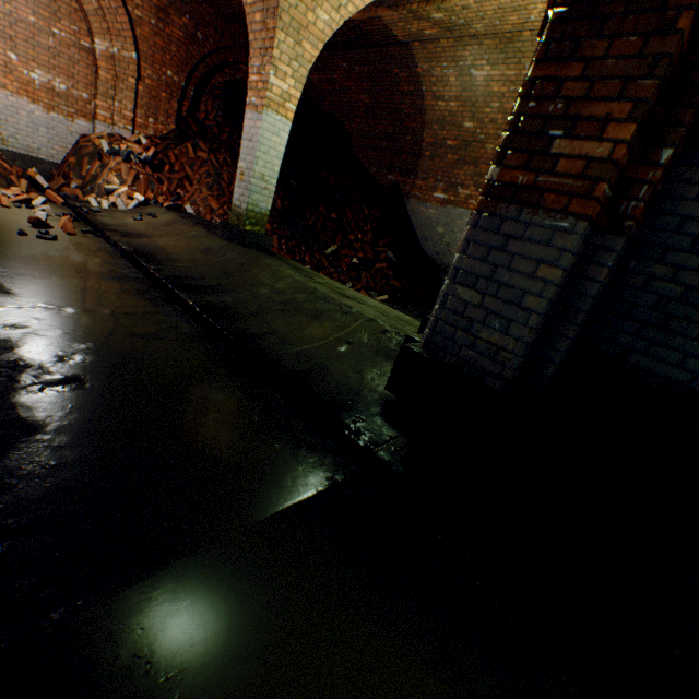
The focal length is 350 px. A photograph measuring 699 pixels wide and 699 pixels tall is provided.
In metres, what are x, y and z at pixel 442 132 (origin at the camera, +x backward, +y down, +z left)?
(-8.00, -4.96, -2.14)

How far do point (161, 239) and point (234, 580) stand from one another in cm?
545

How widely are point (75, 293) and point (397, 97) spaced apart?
8321 mm

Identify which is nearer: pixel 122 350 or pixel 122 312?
pixel 122 350

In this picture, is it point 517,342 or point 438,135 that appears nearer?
point 517,342

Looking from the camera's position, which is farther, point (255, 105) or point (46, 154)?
point (46, 154)

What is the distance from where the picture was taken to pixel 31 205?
5543 millimetres

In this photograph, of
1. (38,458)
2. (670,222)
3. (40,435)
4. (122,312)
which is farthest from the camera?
(122,312)

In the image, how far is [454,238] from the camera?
830 centimetres

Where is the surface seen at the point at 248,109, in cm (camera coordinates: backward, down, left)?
(-502, -344, 145)

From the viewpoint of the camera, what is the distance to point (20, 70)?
6.72 metres

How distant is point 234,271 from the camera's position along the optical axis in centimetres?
451

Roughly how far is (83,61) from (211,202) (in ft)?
12.5

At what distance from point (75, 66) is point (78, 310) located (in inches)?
309

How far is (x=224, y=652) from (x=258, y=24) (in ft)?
20.7

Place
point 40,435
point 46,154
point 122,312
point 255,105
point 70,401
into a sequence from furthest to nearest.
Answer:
point 46,154, point 255,105, point 122,312, point 70,401, point 40,435

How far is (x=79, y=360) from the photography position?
2.20 m

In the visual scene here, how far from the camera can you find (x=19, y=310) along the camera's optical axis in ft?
8.34

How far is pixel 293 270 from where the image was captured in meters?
4.72

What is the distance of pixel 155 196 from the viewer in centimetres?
739

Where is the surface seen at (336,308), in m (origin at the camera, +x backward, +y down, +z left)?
(-3.71, -0.43, 0.13)

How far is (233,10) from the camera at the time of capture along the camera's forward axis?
796cm

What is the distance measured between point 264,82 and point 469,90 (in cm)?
455
